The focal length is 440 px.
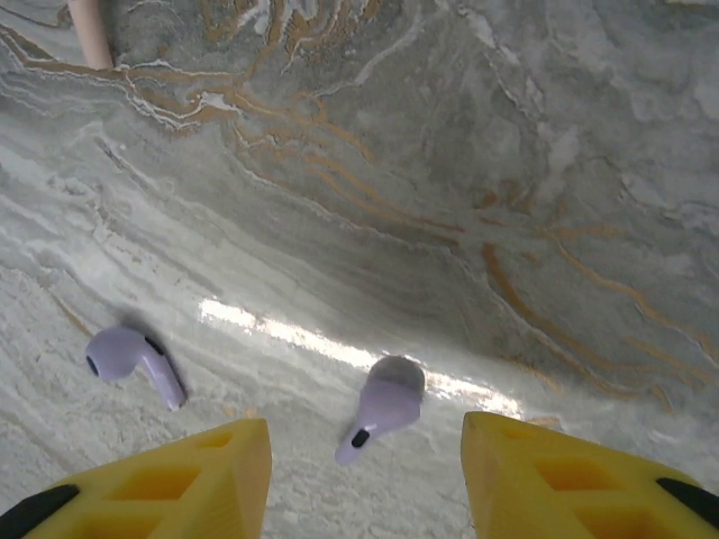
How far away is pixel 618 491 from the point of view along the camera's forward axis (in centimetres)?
6.1

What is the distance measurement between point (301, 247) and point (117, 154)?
59 millimetres

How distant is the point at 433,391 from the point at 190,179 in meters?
0.09

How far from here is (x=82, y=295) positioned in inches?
5.44

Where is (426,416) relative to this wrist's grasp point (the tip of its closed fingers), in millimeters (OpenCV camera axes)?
(17, 5, 28)

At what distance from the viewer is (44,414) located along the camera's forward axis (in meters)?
0.16

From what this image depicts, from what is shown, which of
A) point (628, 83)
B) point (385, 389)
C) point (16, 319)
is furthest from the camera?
point (16, 319)

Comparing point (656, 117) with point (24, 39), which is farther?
point (24, 39)

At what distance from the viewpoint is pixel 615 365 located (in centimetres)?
10.6

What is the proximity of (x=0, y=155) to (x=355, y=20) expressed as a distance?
4.51 inches

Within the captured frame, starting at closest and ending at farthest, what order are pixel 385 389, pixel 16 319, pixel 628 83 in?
pixel 628 83 → pixel 385 389 → pixel 16 319

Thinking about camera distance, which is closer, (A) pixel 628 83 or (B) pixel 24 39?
(A) pixel 628 83

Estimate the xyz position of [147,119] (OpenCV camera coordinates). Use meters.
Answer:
(-0.058, -0.041, 0.118)

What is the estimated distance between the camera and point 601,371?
10.8 centimetres

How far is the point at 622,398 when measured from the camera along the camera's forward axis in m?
0.11

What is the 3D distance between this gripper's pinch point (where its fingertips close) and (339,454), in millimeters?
42

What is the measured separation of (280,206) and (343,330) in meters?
0.04

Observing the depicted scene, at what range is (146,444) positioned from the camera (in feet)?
0.49

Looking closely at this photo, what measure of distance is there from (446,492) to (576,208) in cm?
8.7

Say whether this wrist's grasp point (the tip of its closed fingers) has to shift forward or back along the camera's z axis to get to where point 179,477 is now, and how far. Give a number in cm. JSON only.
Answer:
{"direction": "back", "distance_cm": 2.2}

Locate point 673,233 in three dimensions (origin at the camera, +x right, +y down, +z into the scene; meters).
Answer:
(0.069, -0.008, 0.096)

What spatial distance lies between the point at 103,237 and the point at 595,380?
142 mm

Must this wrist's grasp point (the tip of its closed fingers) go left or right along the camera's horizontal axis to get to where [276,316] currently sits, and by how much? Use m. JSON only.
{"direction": "left", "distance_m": 0.025}

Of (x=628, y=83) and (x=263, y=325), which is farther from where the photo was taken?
(x=263, y=325)

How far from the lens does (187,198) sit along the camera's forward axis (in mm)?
121

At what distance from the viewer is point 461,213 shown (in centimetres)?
10.6

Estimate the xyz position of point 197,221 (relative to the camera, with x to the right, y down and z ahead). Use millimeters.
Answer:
(-46, -13, 122)
